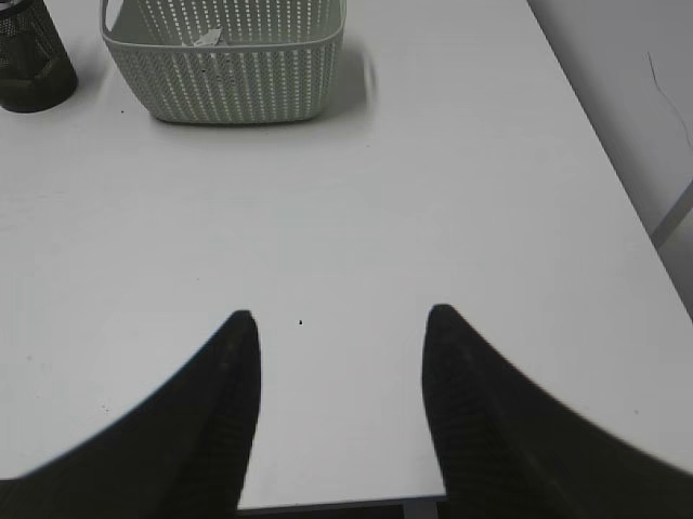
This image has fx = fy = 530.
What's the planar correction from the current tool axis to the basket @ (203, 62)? 4.2 inches left / 1.0 inches up
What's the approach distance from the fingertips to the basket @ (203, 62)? 14.0 inches
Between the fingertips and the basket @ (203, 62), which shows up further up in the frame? the basket @ (203, 62)
